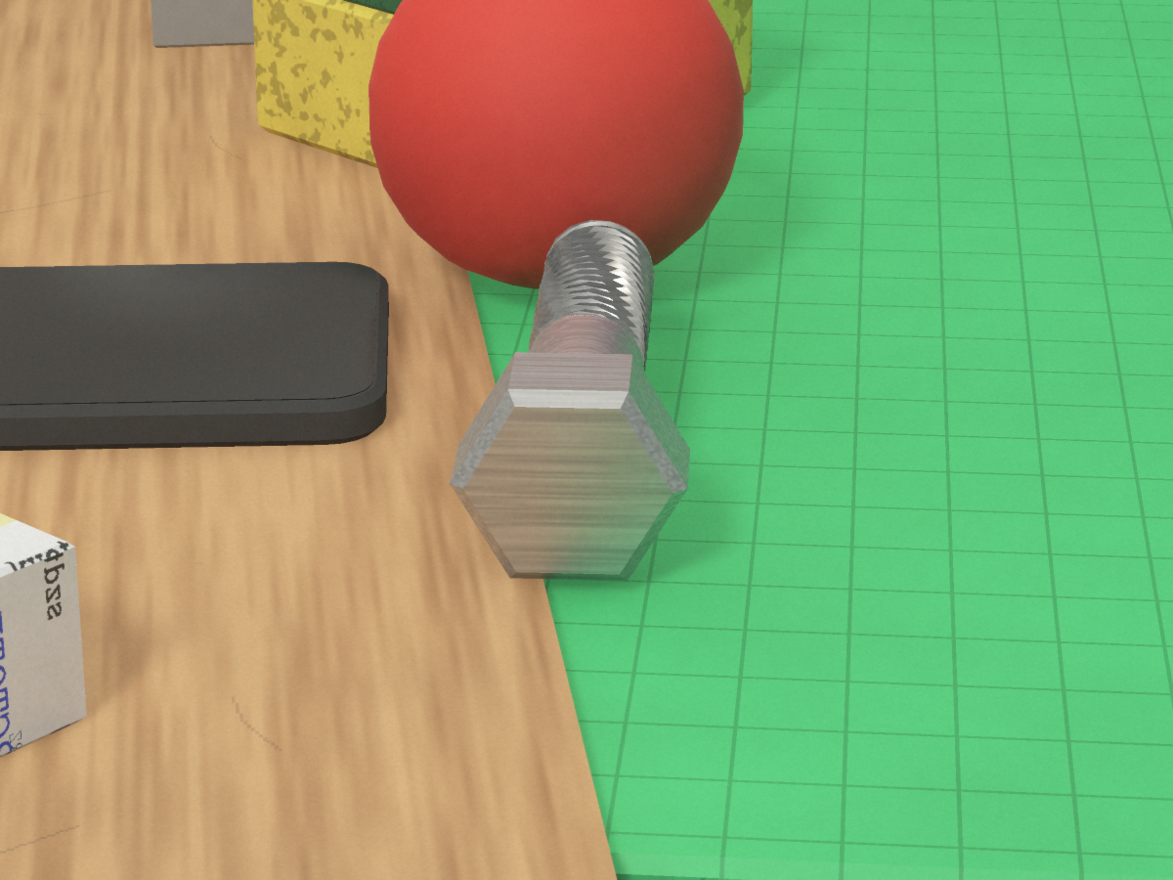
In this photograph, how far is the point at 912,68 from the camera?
761 millimetres

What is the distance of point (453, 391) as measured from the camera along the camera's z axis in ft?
1.873

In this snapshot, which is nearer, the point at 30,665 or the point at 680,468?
the point at 30,665

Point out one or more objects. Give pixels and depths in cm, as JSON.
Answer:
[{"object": "bolt", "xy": [577, 423], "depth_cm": 48.8}]

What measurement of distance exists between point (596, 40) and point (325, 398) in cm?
8.6

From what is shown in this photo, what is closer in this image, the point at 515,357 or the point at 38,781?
the point at 38,781

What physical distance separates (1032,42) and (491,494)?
1.078 feet

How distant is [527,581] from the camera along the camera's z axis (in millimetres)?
500

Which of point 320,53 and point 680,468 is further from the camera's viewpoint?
point 320,53

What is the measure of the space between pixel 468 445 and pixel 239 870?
0.098 m

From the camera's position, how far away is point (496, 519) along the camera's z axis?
0.495m

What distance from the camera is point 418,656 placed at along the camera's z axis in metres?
0.477

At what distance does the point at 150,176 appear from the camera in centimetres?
68.0

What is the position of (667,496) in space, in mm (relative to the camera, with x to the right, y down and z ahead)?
(12, 8, 492)

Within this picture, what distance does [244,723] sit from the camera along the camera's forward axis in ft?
1.502

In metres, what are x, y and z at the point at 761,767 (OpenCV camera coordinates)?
(0.024, 0.045, 0.452)

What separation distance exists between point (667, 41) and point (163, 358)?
107mm

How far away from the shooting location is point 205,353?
56.5 cm
